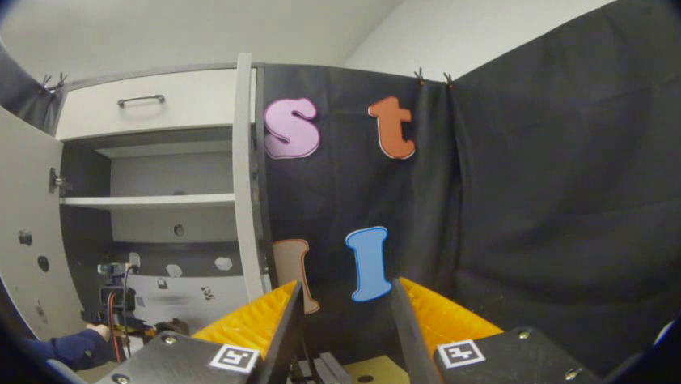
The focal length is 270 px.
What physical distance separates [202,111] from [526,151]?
1.005 meters

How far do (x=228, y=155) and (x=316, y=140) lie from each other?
0.296m

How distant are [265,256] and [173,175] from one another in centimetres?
44.0

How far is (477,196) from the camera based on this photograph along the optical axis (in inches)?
36.84

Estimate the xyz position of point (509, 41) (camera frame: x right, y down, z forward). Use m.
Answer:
(0.901, -0.878, 0.946)

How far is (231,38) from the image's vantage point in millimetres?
2015

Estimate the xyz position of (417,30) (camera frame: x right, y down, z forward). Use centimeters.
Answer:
(61.6, -144.0, 163.8)

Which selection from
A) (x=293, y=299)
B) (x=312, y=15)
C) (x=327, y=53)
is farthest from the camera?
(x=327, y=53)

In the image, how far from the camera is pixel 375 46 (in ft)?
7.136

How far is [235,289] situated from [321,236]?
0.337 m

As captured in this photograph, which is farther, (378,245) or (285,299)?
(378,245)

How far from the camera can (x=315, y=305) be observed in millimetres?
813

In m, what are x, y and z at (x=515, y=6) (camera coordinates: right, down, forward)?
(0.994, -1.159, 0.850)

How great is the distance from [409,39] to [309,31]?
1087 millimetres

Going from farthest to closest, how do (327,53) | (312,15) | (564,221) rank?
1. (327,53)
2. (312,15)
3. (564,221)

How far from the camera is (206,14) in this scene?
1556mm

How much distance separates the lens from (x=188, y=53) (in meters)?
2.034

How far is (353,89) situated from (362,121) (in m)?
0.170

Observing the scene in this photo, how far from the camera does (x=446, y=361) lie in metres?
0.065

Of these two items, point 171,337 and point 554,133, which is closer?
point 171,337

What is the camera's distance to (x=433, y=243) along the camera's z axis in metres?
0.942

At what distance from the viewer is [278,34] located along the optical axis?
6.979ft

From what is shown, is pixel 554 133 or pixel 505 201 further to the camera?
pixel 505 201
